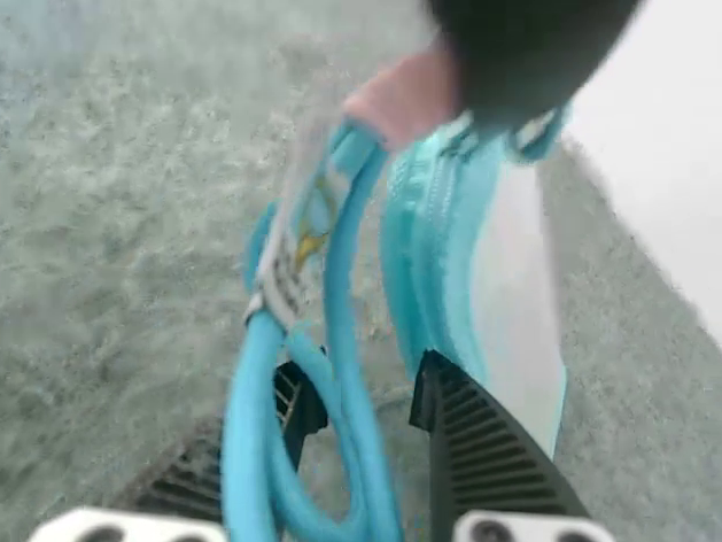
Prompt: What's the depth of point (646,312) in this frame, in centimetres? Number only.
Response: 37

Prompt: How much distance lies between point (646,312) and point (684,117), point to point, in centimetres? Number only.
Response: 15

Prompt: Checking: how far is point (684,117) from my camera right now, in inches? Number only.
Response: 15

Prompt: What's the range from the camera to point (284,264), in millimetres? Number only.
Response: 101

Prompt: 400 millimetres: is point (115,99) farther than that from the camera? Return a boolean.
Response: false

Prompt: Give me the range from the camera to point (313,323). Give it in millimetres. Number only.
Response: 267

